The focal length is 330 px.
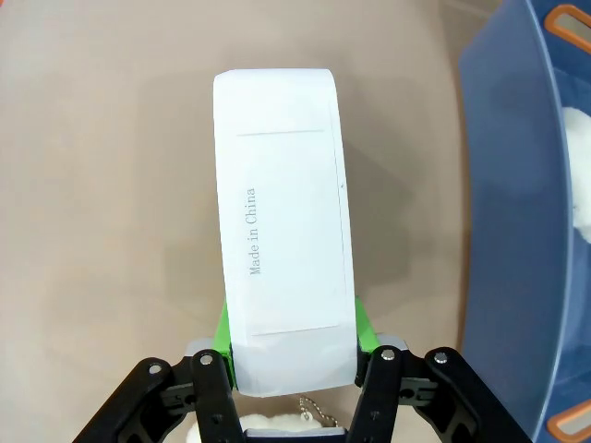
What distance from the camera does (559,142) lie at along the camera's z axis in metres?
0.106

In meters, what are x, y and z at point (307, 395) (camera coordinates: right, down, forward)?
(0.007, 0.105, 0.191)

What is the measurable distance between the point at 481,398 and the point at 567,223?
80 millimetres

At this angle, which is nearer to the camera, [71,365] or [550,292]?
[550,292]

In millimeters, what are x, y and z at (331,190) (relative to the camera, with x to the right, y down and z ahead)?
(13, -13, 122)

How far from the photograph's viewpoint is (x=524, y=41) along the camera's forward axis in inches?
4.57

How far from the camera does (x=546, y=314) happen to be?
11.3cm

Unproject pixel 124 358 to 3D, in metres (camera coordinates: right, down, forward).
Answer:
(-0.110, 0.085, 0.184)

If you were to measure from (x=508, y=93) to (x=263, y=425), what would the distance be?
22.4 cm

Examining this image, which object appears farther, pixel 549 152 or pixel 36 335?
pixel 36 335

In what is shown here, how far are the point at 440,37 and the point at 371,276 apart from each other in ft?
0.592

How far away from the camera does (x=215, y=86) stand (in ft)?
0.398

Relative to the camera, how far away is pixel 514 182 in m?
0.141

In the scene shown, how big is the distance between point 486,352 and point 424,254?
72mm

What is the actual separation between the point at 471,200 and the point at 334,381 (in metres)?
0.143

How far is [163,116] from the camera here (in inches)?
7.45

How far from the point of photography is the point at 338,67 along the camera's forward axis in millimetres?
197

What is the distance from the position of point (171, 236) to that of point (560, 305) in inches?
7.96

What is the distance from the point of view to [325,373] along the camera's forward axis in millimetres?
119

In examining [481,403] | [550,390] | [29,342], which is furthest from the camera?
[29,342]

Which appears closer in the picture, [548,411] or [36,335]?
[548,411]

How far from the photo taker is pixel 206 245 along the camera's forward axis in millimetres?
189

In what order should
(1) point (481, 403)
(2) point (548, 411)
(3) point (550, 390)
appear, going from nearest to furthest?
(1) point (481, 403), (3) point (550, 390), (2) point (548, 411)
